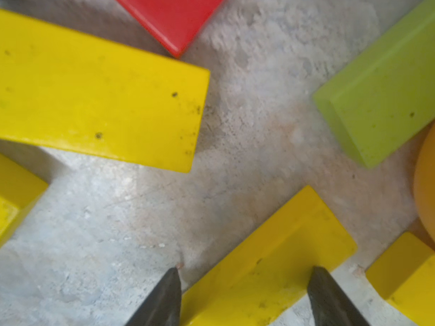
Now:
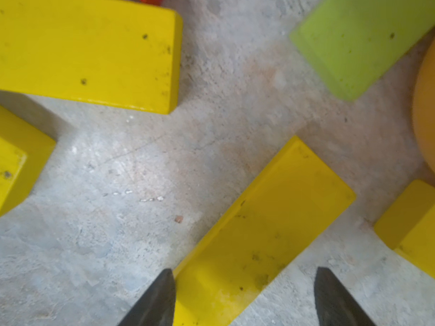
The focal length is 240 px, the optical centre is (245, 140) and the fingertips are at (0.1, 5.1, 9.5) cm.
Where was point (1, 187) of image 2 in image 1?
out of view
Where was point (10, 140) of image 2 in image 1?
out of view
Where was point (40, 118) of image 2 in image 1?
[31, 158]
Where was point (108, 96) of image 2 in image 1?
[125, 152]
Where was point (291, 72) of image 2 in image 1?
[309, 130]
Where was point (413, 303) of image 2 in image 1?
out of view
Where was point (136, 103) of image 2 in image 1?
[156, 161]
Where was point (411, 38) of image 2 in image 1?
[427, 118]
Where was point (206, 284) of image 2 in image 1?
out of view
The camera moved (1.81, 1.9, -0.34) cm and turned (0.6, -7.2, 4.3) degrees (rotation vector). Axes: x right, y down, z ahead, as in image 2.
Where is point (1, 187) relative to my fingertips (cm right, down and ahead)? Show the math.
Match in image 1: out of view, so can't triangulate
Depth by eye ≈ 8.1 cm
Right of the camera ≈ -8.3 cm
Down from the camera ≈ 1.4 cm
Offset = (right, down, depth) - fingertips = (-8.3, 1.4, 8.1) - (0.1, 5.1, 9.5) = (-8.4, -3.7, -1.4) cm
Between the fingers? no
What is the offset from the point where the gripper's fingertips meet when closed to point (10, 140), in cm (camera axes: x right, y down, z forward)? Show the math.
Match in image 1: out of view, so can't triangulate
Depth by eye ≈ 7.9 cm
Right of the camera = (x - centre x) * depth / focal length = (10 - 245) * 7.9 / 240 = -7.7 cm
Down from the camera = (y - centre y) * depth / focal length = (140 - 140) * 7.9 / 240 = 0.0 cm
Offset = (right, down, depth) - fingertips = (-7.7, 0.0, 7.9) - (0.1, 5.1, 9.5) = (-7.8, -5.1, -1.6) cm
Between the fingers? no
